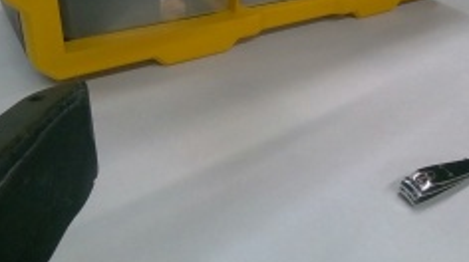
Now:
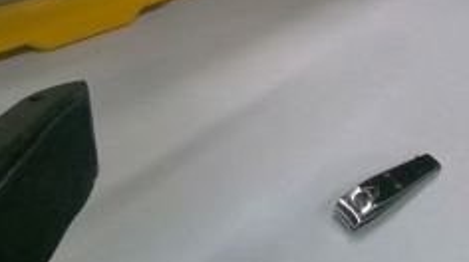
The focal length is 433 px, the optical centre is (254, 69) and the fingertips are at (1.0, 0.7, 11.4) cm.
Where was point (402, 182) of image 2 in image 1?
[454, 172]
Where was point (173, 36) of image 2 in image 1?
[262, 62]
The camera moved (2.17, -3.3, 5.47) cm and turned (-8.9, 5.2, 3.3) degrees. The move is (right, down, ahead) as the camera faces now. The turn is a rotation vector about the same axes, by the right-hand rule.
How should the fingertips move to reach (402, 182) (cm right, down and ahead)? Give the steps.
Match in image 1: (454, 172)
Lens distortion: small
Without the rotation = (454, 172) rotated by (8.9, -5.2, -3.3) degrees = (408, 91)
Disparity in y = 91 - 182 = -91 px
Pixels from centre = 91 - 69 = 22 px
Depth = (focal length × move down - pixels from centre × move ahead) / disparity = (433 × (-3.3) - 22 × 5.47) / (-91) = (-1428.9 - 120.34) / (-91) = -1549.24 / (-91) = 17.0 cm
Right of the camera = (x - centre x) × depth / focal length = (402 - 254) × 17.0 / 433 = 5.8 cm
Down from the camera = (y - centre y) × depth / focal length = (182 - 69) × 17.0 / 433 = 4.4 cm
Offset = (right, down, depth) - fingertips = (5.8, 4.4, 17.0) - (1.0, 0.7, 11.4) = (4.8, 3.7, 5.6) cm
Would the fingertips close on that exact spot? no
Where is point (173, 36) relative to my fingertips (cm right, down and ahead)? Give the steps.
Match in image 1: (262, 62)
Lens distortion: small
Without the rotation = (262, 62) rotated by (8.9, -5.2, -3.3) degrees = (220, -5)
Disparity in x = 220 - 173 = 47 px
Pixels from centre = 220 - 254 = -34 px
Depth = (focal length × move right - pixels from centre × move ahead) / disparity = (433 × 2.17 - (-34) × 5.47) / 47 = (939.61 - (-185.98)) / 47 = 1125.59 / 47 = 23.9 cm
Right of the camera = (x - centre x) × depth / focal length = (173 - 254) × 23.9 / 433 = -4.5 cm
Down from the camera = (y - centre y) × depth / focal length = (36 - 69) × 23.9 / 433 = -1.8 cm
Offset = (right, down, depth) - fingertips = (-4.5, -1.8, 23.9) - (1.0, 0.7, 11.4) = (-5.5, -2.5, 12.5) cm
Would the fingertips close on that exact spot? no
